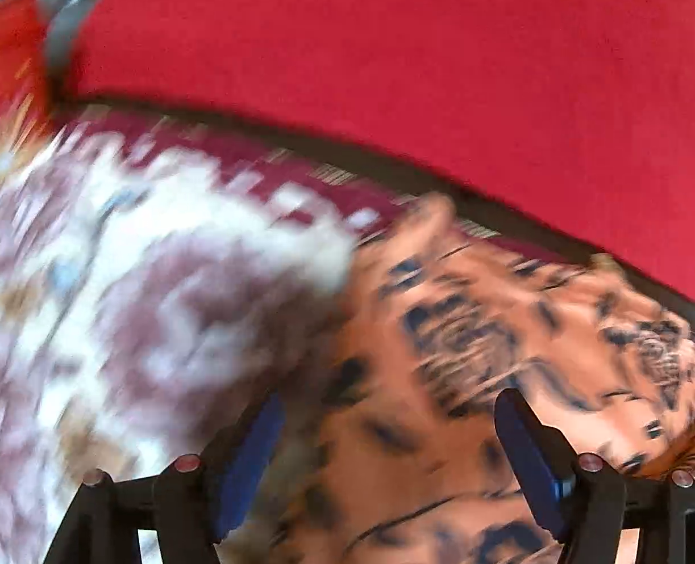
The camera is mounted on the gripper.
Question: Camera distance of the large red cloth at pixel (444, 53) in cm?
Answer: The large red cloth at pixel (444, 53) sits 26.5 centimetres from the camera.

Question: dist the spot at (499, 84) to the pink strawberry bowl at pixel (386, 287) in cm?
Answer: I can't spot any pink strawberry bowl.

